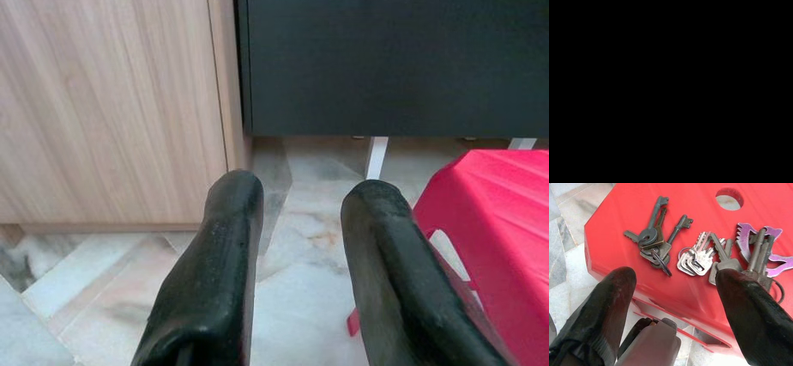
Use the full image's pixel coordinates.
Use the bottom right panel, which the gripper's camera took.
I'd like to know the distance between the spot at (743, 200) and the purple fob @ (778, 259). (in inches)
2.9 inches

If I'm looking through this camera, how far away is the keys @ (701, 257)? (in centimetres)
13.6 centimetres

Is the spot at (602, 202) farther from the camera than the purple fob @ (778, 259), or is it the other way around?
The spot at (602, 202)

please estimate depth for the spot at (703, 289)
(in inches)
5.2 inches

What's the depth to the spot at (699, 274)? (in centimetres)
13.2 centimetres

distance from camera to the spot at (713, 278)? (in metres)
0.129 metres

